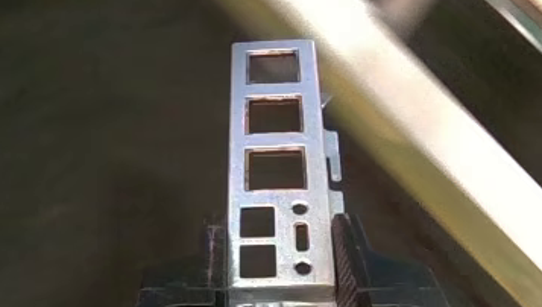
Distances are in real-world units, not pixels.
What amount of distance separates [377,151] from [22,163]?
0.825 feet

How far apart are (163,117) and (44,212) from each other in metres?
0.108

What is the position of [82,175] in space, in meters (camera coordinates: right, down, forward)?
(-0.103, 0.012, 0.359)

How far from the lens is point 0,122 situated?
353 millimetres

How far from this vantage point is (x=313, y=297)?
0.153 meters

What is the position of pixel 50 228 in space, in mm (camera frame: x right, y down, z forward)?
(-113, 38, 331)

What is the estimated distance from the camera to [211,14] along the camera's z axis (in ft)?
1.624

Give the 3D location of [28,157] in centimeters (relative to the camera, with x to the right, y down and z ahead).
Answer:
(-13.0, 0.2, 34.9)

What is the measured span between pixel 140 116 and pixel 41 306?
0.141 metres

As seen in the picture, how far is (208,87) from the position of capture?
0.451m

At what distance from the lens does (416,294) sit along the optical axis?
0.129 meters

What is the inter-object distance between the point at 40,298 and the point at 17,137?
94mm

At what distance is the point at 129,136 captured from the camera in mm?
393

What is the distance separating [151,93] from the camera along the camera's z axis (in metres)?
0.422

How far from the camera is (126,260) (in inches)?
13.44

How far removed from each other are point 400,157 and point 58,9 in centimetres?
25.5

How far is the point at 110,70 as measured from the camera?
1.365ft
